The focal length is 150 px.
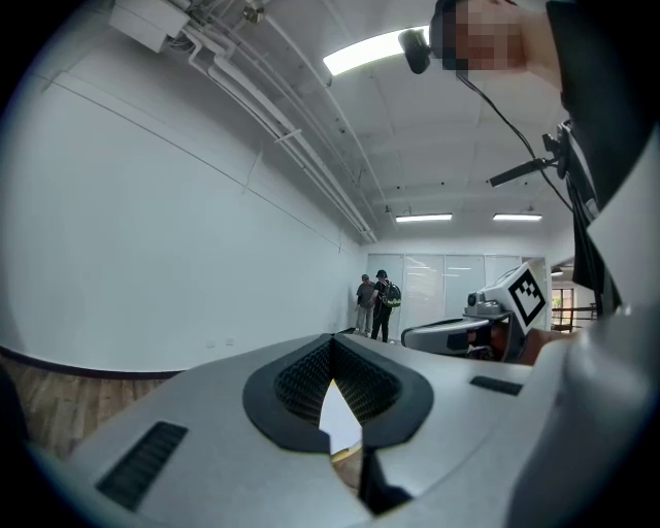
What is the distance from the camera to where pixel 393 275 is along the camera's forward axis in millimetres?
4177

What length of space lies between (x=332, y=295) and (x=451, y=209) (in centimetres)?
390.8

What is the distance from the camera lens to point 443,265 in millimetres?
3593

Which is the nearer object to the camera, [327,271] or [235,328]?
[235,328]

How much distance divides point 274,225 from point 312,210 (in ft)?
3.08

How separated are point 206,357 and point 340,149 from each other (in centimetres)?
375.7

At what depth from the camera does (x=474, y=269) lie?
3172 millimetres

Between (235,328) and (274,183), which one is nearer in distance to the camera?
(235,328)

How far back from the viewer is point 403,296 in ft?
12.86

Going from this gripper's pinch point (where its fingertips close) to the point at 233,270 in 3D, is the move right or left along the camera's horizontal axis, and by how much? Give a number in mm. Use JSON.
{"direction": "left", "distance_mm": 1062}

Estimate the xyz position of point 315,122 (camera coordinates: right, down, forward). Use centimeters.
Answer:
(-21.9, -183.1, 165.3)

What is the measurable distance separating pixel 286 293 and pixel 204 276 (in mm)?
1147

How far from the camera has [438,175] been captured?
2771 millimetres

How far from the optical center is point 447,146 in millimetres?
2061

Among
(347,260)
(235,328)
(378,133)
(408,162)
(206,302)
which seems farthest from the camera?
(347,260)

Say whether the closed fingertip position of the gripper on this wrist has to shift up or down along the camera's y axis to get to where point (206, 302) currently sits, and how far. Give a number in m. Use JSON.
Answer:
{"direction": "down", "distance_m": 0.358}

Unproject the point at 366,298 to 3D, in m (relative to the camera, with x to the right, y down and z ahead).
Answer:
(0.764, 0.830, 3.303)

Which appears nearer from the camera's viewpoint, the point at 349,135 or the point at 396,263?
the point at 349,135

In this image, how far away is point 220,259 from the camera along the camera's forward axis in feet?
4.54

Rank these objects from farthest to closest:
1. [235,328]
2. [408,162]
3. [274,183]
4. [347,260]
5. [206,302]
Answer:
[347,260]
[408,162]
[274,183]
[235,328]
[206,302]

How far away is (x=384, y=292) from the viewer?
9.581 ft

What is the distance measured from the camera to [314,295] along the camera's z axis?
277.0 centimetres

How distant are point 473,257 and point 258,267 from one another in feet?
15.85

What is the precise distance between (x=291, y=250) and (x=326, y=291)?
4.155 feet

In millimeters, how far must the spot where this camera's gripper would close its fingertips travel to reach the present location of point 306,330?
2799

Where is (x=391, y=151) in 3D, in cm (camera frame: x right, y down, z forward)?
(113.5, -208.8, 250.3)

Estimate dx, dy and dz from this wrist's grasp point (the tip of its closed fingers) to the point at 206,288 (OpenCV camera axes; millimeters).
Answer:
(-1217, 215, 1154)
